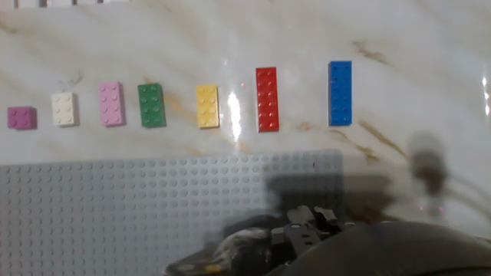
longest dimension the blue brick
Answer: Roughly 4.9 centimeters
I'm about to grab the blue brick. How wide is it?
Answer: Roughly 1.7 centimeters
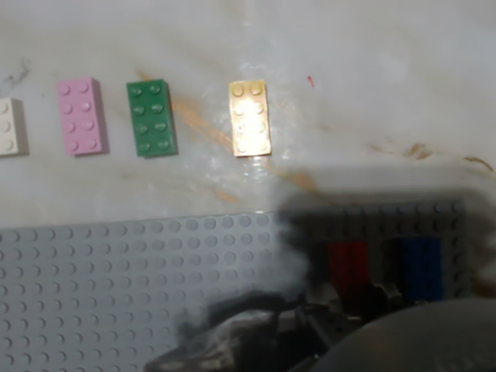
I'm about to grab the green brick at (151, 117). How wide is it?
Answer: Roughly 1.7 centimeters
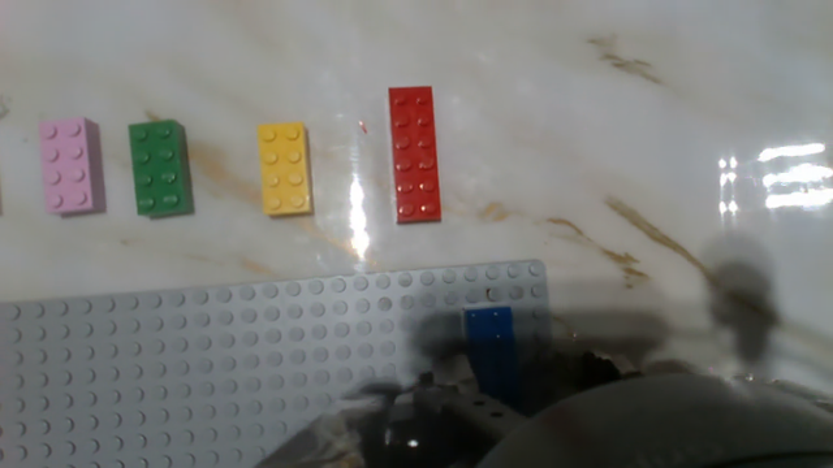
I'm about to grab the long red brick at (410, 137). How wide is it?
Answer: Roughly 1.6 centimeters
